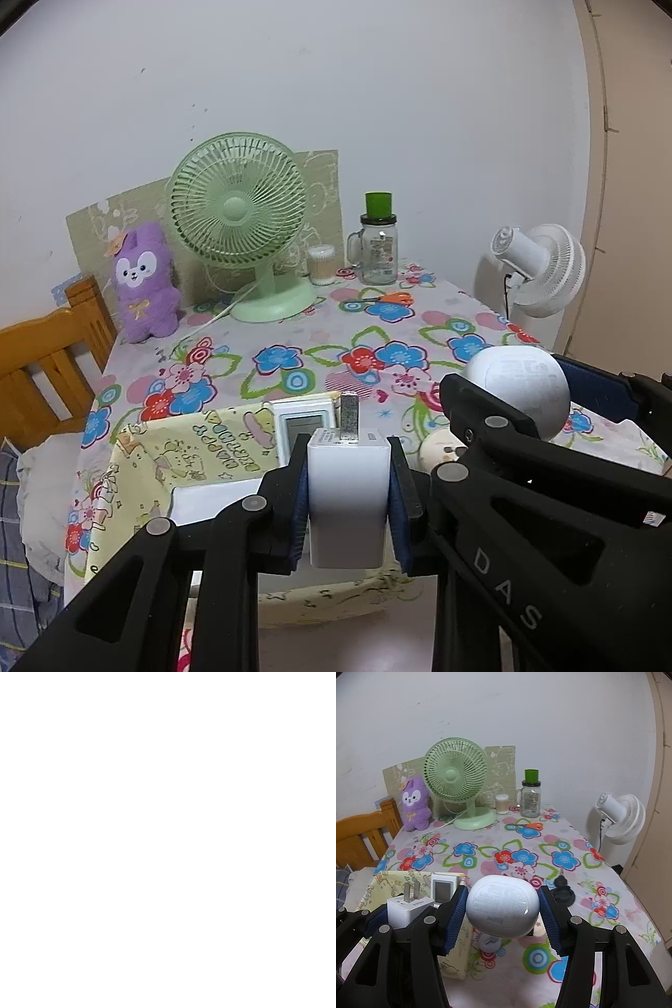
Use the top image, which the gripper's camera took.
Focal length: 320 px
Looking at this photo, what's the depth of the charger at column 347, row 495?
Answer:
8.9 cm
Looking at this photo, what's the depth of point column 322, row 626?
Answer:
16.1 cm
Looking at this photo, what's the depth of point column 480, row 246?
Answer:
87.2 cm
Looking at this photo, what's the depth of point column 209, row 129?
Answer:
48.9 cm
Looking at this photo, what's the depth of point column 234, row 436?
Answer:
24.0 cm
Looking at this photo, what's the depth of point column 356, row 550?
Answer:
8.9 cm
